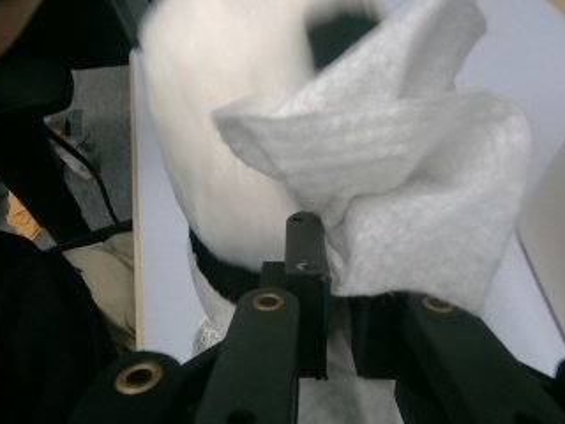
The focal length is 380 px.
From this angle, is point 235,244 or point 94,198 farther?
point 94,198

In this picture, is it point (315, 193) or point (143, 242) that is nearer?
point (315, 193)

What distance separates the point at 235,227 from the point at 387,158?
0.173 ft

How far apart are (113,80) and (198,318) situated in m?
1.548

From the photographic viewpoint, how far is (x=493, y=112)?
7.7 centimetres

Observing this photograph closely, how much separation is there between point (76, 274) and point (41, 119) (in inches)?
7.67

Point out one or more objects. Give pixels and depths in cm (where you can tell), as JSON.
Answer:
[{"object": "panda", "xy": [203, 143]}, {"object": "wipe", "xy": [396, 168], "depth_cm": 8.3}]

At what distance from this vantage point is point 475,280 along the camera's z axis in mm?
74

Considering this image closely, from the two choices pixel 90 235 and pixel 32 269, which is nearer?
pixel 32 269

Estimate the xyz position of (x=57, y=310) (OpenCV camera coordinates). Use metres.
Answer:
(-0.217, 0.095, 0.373)

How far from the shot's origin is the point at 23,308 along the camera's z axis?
0.360 meters

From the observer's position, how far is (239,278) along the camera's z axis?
124 millimetres

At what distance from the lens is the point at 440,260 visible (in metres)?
0.074

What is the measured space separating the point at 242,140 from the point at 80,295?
389mm

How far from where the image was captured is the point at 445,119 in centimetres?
7.8

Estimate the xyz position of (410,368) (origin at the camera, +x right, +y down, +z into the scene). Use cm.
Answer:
(2.4, 2.9, 7.0)

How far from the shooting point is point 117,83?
5.122 ft

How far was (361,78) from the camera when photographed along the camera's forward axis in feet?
0.261
